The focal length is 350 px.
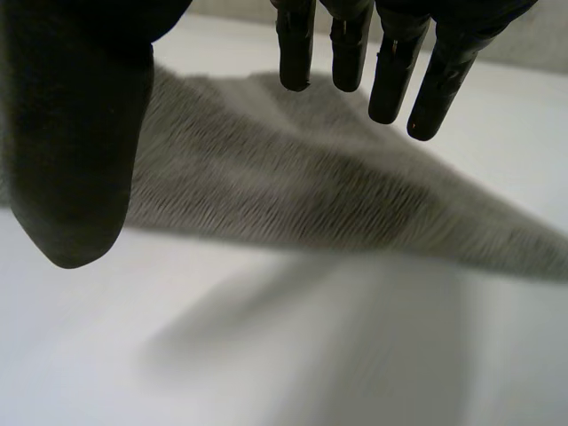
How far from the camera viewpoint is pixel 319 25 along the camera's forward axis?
67.6cm

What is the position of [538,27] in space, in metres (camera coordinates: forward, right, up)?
(0.487, 0.362, 0.257)

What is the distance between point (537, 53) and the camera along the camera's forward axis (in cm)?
50.0

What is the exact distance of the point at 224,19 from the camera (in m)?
0.79

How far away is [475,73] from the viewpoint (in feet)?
1.61

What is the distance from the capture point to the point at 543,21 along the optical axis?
48.2cm

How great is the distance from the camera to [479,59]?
0.54m

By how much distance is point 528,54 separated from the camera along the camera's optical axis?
50.7 centimetres

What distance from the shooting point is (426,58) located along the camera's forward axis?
553mm

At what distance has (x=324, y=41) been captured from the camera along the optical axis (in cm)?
63.8

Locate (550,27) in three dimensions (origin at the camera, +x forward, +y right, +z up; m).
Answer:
(0.480, 0.373, 0.252)
